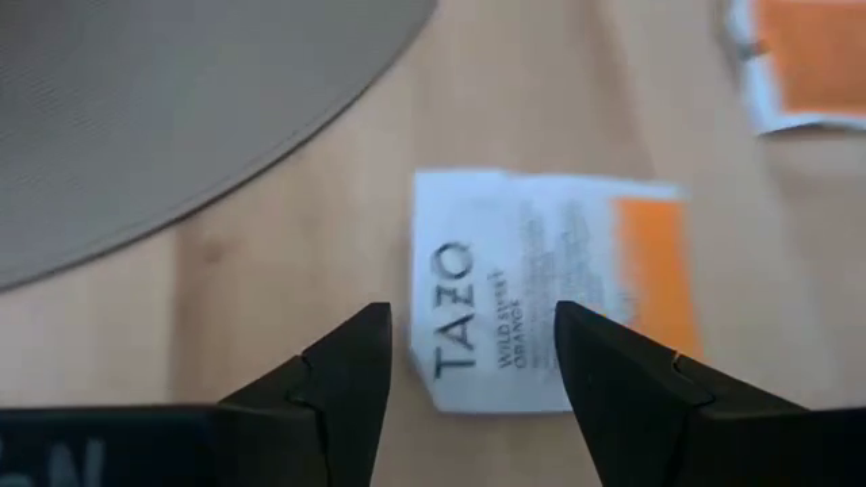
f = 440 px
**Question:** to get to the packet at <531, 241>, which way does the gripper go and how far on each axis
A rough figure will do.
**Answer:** 2 cm to the right, then 1 cm up, then 2 cm forward

